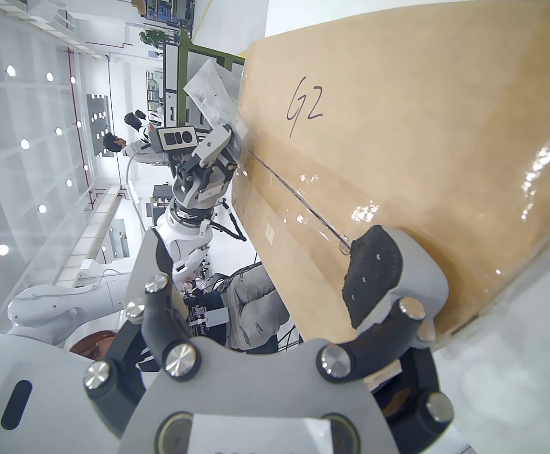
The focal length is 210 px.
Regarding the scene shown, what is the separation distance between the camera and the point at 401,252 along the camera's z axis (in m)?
0.074

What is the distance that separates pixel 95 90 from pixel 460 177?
740.7cm

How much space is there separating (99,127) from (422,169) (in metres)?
7.350

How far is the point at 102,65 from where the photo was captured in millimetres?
4708

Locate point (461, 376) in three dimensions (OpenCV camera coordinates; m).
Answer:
(0.215, 0.173, 0.199)

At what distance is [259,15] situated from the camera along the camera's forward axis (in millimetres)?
1864

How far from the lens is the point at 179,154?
31.4cm

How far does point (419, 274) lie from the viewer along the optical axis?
7.0 centimetres

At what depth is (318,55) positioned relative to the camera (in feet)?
0.417

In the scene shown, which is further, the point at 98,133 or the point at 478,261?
the point at 98,133

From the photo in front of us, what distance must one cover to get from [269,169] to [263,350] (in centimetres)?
101.7

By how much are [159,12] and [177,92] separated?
14.391 ft

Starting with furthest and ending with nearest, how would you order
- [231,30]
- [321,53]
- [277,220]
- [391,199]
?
[231,30] → [277,220] → [321,53] → [391,199]

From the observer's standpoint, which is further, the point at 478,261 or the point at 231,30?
the point at 231,30

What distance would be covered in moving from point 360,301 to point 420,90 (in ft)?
0.297

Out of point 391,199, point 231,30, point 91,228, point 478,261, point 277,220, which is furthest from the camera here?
point 91,228

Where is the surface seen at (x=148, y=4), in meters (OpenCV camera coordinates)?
(-2.406, -4.329, 3.674)

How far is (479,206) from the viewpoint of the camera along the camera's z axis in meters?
0.065

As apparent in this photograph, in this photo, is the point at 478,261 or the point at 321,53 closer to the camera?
the point at 478,261

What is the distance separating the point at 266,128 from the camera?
8.56 inches

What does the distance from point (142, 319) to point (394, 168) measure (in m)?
0.121

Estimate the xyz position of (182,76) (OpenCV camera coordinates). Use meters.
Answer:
(-0.588, -0.985, 1.352)

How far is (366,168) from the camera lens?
10.3 cm
